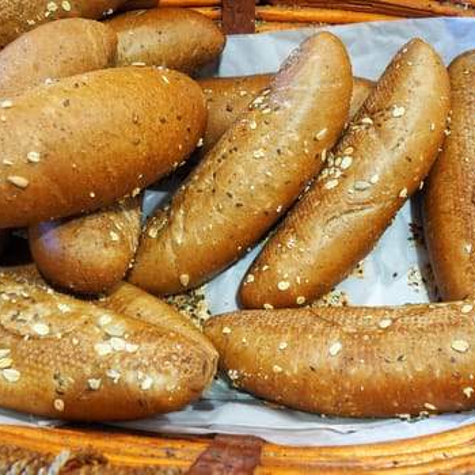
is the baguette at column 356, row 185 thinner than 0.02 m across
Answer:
No.
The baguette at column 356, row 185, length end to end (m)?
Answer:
0.195
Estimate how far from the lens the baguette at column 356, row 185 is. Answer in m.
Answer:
0.639
